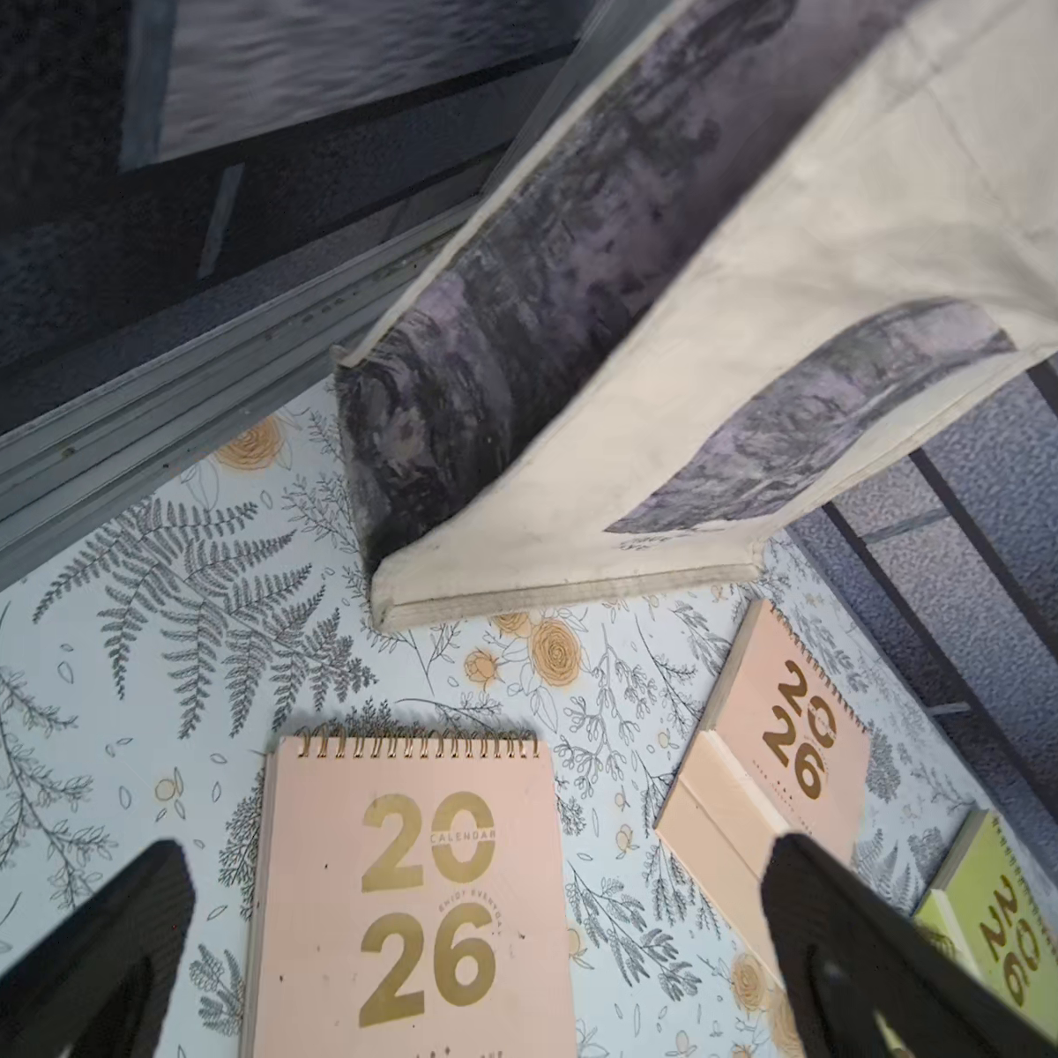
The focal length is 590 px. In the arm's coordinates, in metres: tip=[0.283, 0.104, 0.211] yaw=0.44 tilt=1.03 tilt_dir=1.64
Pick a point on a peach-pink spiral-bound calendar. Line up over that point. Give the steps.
Peach-pink spiral-bound calendar: pixel (406, 909)
Where the gripper would land: (227, 850)
Offset right in the picture ≈ 0.079 m
Offset up in the picture ≈ -0.023 m
Picture right, in the arm's axes = (cos(yaw), sin(yaw)) = (cos(0.44), sin(0.44)) = (0.905, 0.426)
Picture up, in the arm's axes = (-sin(yaw), cos(yaw)) = (-0.426, 0.905)
Move = offset right × picture right + offset up × picture up = 0.079 × (0.905, 0.426) + (-0.023) × (-0.426, 0.905) = (0.081, 0.013) m
New position = tip + move = (0.283, 0.104) + (0.081, 0.013) = (0.364, 0.117) m
Length of the move = √(0.081² + 0.013²) = 0.082 m
Lined up already (within 0.02 m)? 0.082 ≥ 0.02, so no
